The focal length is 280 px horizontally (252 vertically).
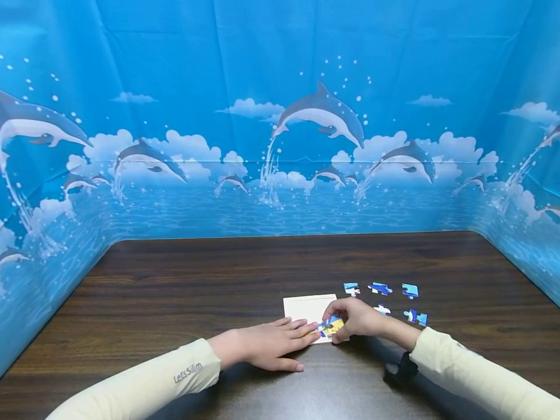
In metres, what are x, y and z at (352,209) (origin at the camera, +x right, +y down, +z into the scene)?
(0.187, -0.002, 0.706)

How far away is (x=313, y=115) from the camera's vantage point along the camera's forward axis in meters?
0.57

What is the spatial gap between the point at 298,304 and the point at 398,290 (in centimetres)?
48.8

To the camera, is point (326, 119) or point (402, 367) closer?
point (402, 367)

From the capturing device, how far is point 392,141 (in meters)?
0.59

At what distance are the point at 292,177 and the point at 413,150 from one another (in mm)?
280

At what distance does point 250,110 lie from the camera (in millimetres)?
562

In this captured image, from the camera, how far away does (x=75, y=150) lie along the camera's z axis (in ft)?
1.98

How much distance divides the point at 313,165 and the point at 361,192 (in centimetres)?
14.6

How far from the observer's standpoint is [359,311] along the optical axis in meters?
0.44

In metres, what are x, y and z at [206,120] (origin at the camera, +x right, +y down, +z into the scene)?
(-0.152, -0.206, 0.577)

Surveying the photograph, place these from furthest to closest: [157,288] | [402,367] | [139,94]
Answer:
[157,288], [139,94], [402,367]

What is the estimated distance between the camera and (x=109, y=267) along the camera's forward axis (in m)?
0.70

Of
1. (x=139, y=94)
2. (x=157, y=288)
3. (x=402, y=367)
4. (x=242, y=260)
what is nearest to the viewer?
(x=402, y=367)

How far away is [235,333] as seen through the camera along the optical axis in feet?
1.32

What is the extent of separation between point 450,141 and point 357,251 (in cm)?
35.0

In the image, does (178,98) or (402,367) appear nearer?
(402,367)

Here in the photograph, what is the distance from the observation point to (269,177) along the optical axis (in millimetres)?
653

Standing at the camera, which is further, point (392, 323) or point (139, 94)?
point (139, 94)

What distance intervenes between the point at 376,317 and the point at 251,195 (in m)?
0.41

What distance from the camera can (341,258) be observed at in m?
0.67

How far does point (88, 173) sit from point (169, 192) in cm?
17.6

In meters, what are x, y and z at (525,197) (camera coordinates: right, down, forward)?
(0.523, -0.031, 0.571)
